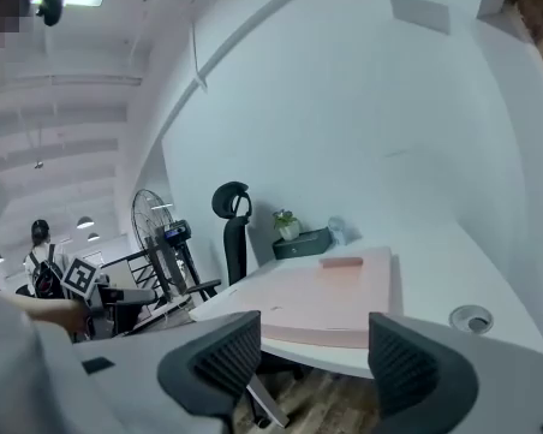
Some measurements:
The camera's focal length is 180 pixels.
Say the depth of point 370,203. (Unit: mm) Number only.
645

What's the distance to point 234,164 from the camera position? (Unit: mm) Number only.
1120

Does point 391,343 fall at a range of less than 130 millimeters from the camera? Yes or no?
yes

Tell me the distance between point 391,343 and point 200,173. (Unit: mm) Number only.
1545

